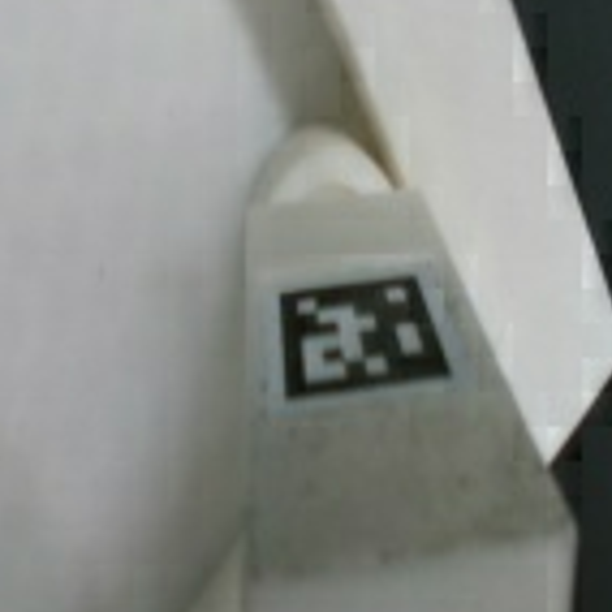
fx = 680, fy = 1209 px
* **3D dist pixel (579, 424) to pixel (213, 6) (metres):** 0.108
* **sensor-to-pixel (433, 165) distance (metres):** 0.130
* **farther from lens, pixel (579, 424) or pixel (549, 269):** pixel (579, 424)
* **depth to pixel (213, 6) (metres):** 0.147
